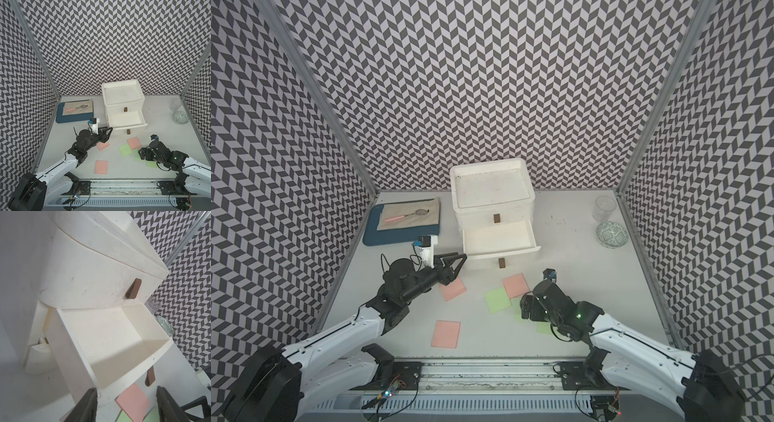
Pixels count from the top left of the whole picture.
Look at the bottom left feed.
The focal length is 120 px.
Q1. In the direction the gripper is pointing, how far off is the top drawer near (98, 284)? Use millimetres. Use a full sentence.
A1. To be level with the top drawer near (98, 284), the gripper must still advance 102 millimetres.

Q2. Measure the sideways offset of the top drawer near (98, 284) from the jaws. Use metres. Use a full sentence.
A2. With respect to the gripper tips, the lateral displacement of the top drawer near (98, 284) is 0.032 metres left.

